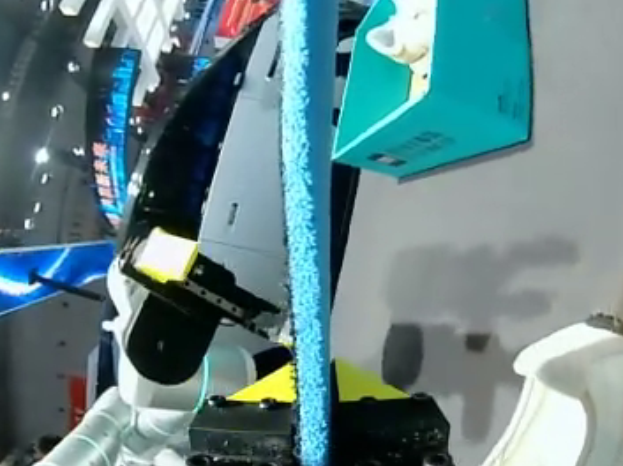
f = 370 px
Query: From the camera, how far is the insole at x=311, y=154?
Result: 5.9 cm
Query: From the camera, how far is the point at x=263, y=172?
Result: 260.0 cm
Query: From the camera, how far is the point at x=53, y=124?
Result: 475.2 cm
Query: From the camera, how far is the point at x=417, y=373?
Result: 49.7 cm
Query: From the camera, how far is the point at x=200, y=36?
Result: 540.5 cm
Query: From the camera, how far is the point at x=406, y=292?
Result: 59.1 cm
Query: Would you say the point at x=597, y=184 sits under 10 cm away from the camera? Return a boolean.
Result: false
